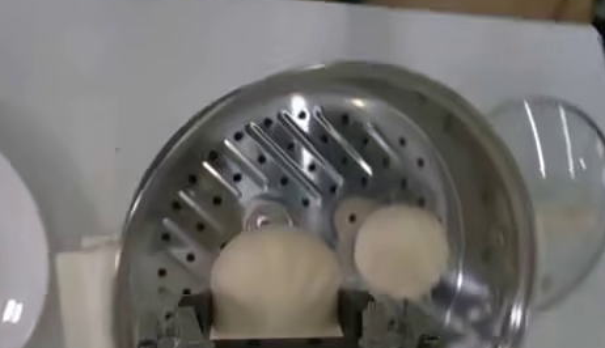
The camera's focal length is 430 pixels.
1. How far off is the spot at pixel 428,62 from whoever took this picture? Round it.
52 cm
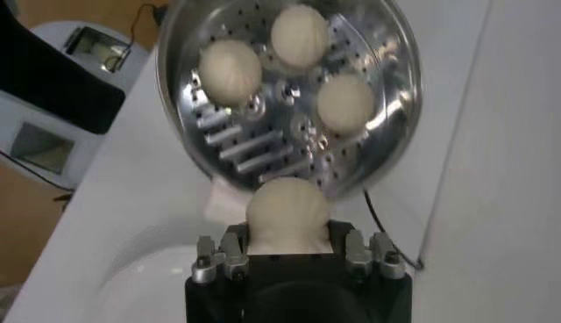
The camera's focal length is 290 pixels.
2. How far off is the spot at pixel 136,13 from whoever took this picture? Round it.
128 cm
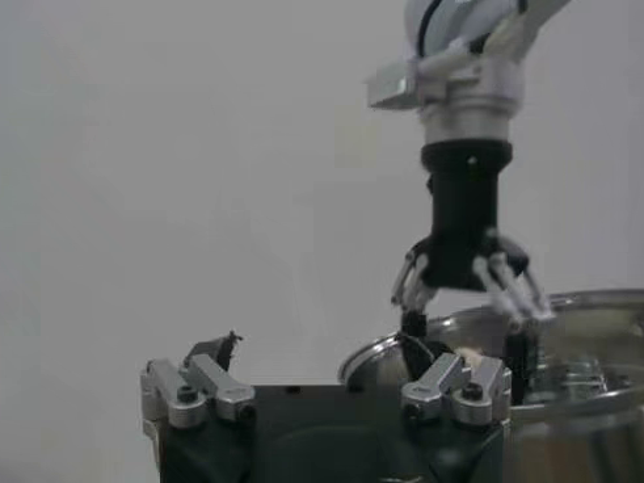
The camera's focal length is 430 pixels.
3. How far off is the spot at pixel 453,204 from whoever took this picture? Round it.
32 cm
